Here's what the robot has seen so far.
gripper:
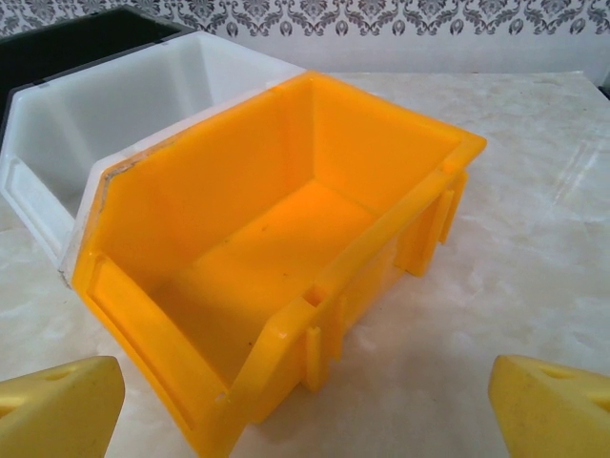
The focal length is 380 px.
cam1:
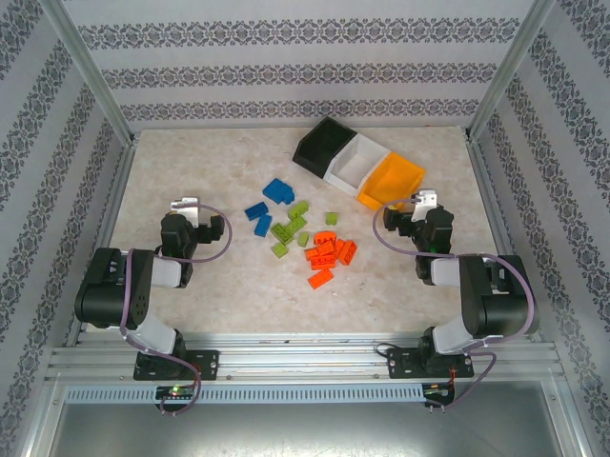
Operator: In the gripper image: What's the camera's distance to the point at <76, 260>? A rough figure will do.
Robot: About 18 cm.
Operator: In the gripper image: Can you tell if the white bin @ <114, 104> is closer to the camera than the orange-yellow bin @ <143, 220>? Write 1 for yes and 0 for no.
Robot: 0
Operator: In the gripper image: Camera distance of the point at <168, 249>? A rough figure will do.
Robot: About 21 cm.
